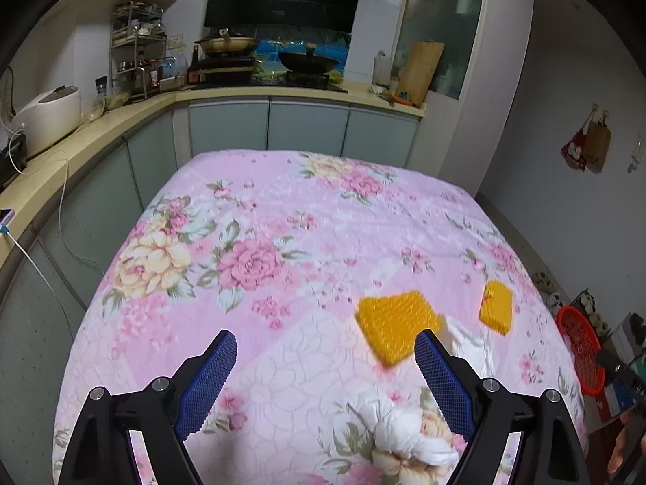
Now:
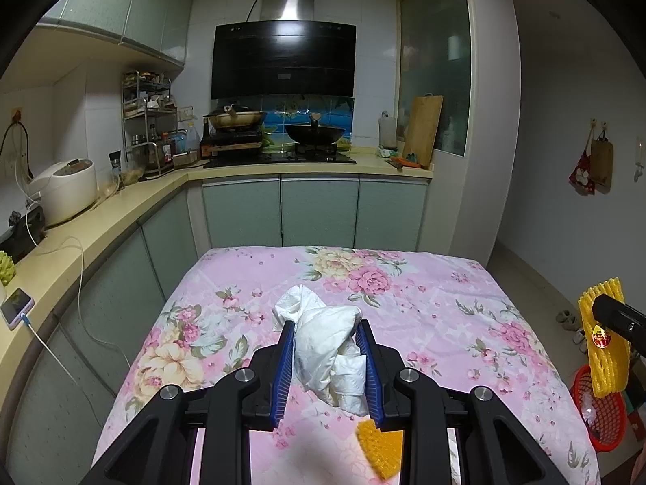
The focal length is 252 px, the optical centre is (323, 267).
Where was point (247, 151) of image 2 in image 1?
[238, 75]
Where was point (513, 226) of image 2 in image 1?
[498, 182]
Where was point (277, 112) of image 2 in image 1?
[271, 42]
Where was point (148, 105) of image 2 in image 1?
[139, 32]
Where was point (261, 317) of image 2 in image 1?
[253, 205]
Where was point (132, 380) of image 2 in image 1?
[112, 273]
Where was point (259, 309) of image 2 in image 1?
[251, 198]
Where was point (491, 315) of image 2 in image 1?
[479, 234]
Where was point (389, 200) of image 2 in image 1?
[378, 132]
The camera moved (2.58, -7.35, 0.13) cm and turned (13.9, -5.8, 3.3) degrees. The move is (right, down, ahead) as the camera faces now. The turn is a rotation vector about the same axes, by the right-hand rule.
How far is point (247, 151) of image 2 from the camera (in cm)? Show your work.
Same point in image 1: (238, 75)
Lens distortion: too large to triangulate
Estimated depth ≈ 116.5 cm
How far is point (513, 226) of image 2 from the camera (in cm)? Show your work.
Same point in image 1: (498, 182)
Lens distortion: too large to triangulate
Estimated depth ≈ 193.3 cm
